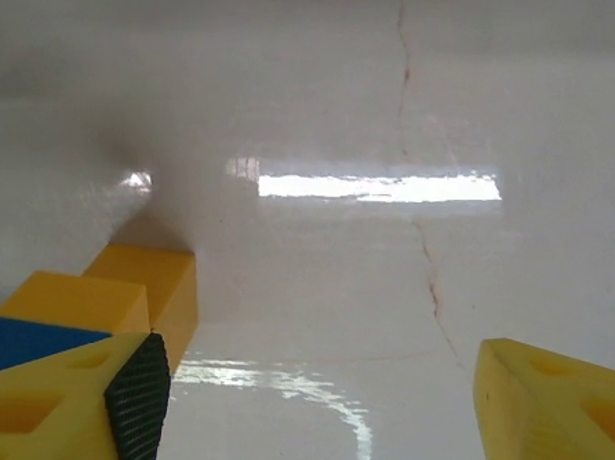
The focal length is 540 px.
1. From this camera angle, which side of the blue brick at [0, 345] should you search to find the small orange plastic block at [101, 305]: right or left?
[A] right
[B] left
A
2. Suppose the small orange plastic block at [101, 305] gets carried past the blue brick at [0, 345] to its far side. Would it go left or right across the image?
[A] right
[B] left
B
